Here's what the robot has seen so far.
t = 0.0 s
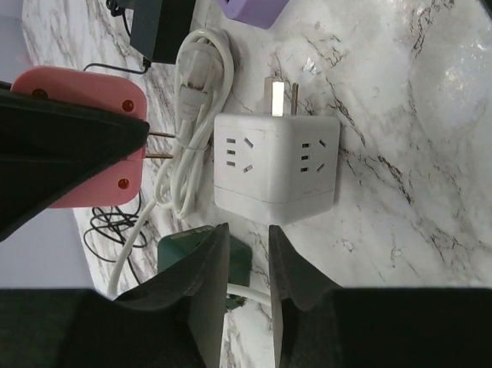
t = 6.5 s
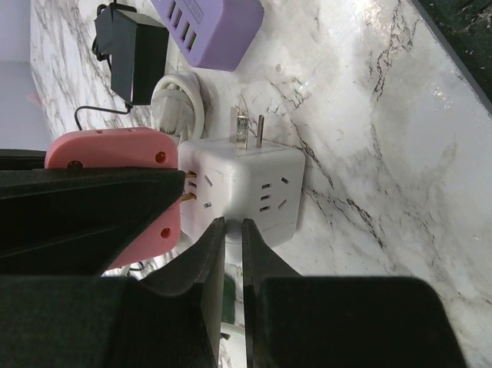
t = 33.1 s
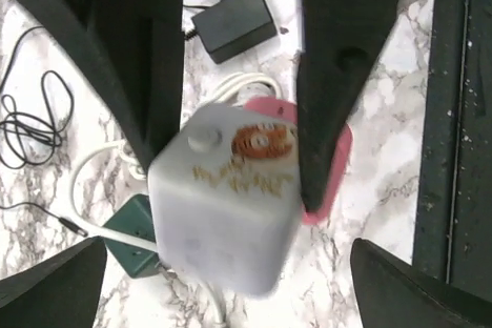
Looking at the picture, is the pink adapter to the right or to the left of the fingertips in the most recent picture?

right

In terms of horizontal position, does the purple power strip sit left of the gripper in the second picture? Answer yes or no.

yes

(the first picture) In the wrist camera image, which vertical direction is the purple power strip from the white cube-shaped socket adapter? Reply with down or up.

up

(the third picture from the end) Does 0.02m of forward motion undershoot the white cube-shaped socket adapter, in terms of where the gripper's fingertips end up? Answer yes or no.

yes

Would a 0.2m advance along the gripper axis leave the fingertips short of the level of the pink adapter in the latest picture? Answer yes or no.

no

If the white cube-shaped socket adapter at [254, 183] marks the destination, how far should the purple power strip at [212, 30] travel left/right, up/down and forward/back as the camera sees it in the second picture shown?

right 0.023m / down 0.088m / back 0.025m

